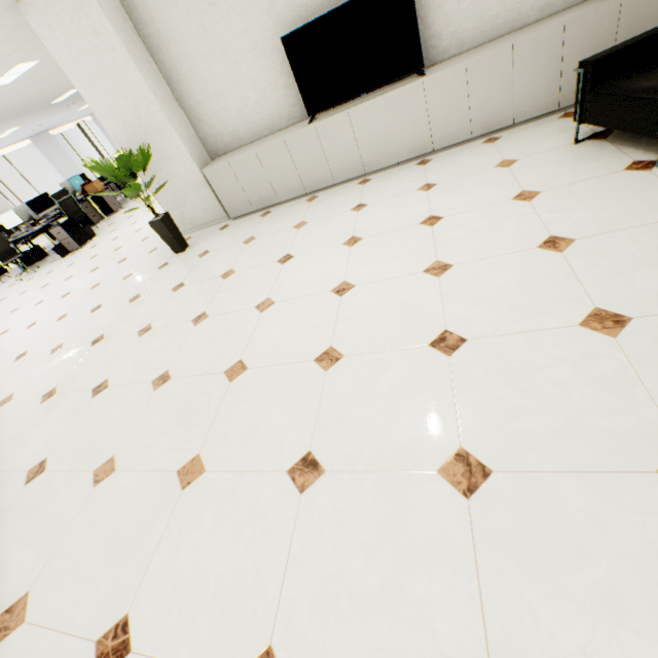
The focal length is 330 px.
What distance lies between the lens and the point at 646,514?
1.10 meters

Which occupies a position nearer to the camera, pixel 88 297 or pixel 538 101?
pixel 538 101

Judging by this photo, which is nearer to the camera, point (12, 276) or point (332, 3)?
point (332, 3)

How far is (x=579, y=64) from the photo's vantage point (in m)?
2.66

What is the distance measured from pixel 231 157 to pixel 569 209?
3987 millimetres

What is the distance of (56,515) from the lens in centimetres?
207

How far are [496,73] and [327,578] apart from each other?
4572 mm

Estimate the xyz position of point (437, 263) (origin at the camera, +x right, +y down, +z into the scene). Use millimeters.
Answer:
(818, -493, 2482)

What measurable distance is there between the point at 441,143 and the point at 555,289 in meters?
2.86

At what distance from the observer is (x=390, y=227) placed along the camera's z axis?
3148 millimetres

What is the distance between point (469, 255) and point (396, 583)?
2057mm

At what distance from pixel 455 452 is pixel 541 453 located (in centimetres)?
33

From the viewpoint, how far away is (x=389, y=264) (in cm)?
271

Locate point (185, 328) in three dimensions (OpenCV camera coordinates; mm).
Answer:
(-1399, -5, 3209)

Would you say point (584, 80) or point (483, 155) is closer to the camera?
point (584, 80)

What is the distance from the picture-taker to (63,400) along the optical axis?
308cm

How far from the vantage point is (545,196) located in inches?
102

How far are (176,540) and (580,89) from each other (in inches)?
169

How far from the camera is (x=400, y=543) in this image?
1.30 meters

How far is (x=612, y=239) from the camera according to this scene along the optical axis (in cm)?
202

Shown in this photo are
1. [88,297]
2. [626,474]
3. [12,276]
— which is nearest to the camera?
[626,474]

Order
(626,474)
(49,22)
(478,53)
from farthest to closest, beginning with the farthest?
(49,22) > (478,53) > (626,474)

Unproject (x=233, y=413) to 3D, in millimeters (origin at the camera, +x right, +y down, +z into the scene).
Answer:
(-618, 551, 2139)
